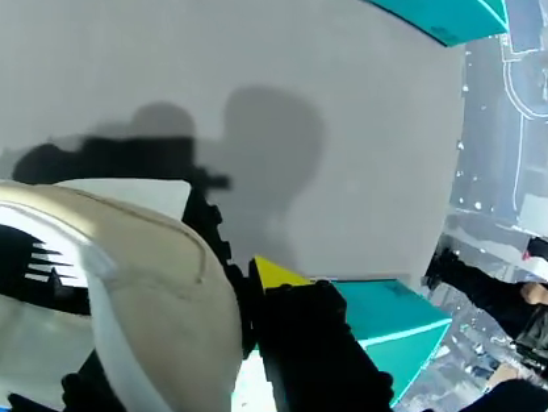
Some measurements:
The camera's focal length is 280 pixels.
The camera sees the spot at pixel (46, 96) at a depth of 22.5 cm.
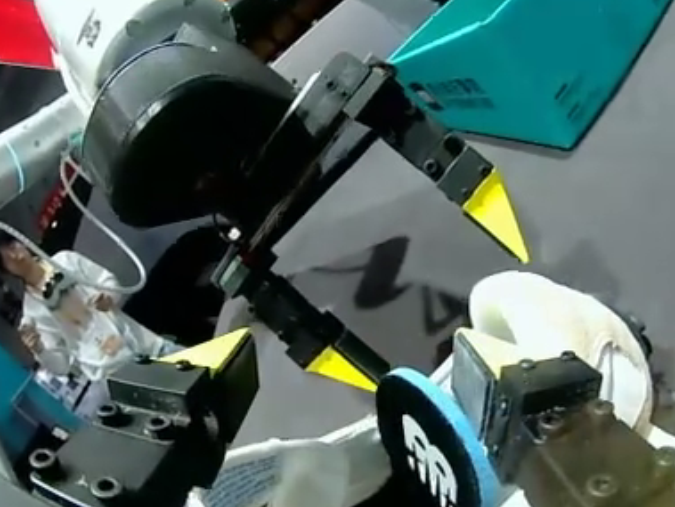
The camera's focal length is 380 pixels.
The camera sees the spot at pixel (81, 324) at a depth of 142.3 cm.
